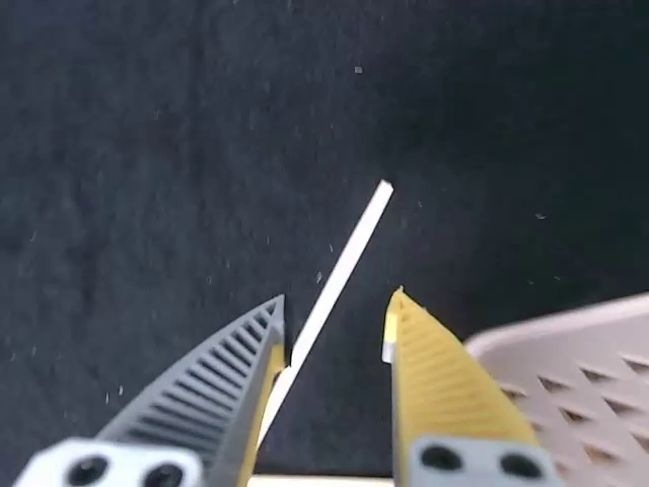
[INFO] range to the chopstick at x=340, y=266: 185 millimetres
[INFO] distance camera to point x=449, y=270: 187 millimetres
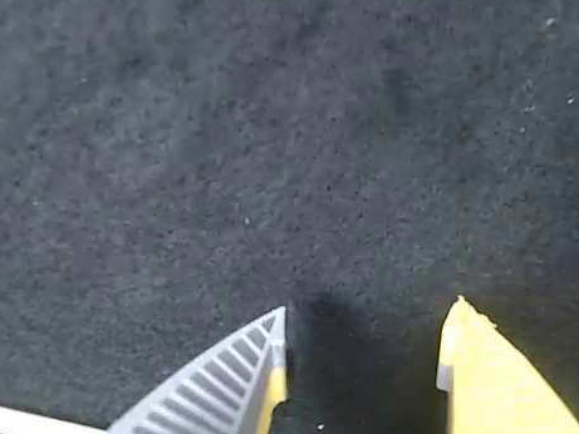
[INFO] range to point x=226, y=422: 93 millimetres
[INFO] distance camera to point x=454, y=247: 124 millimetres
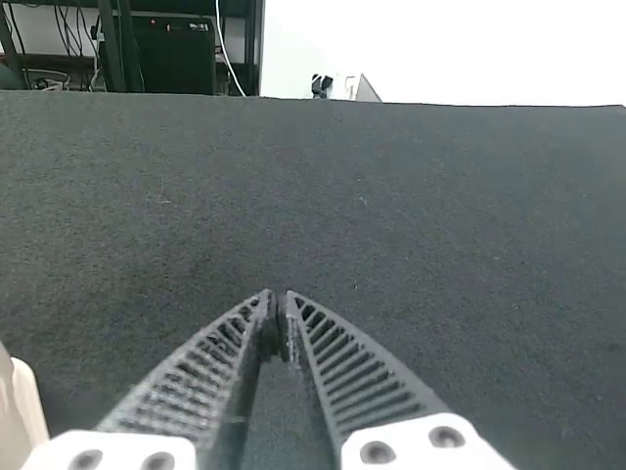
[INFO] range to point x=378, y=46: 1408 millimetres
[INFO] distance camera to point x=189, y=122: 436 millimetres
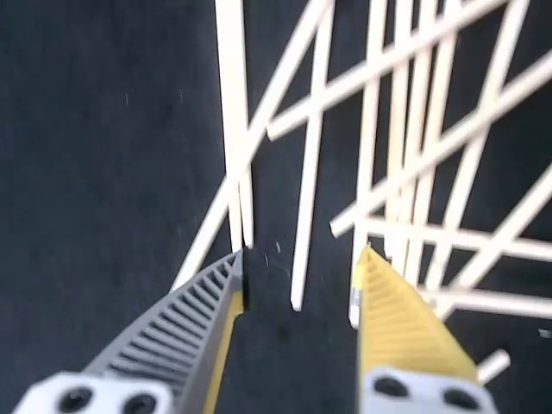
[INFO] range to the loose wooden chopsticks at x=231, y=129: 175 millimetres
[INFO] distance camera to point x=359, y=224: 176 millimetres
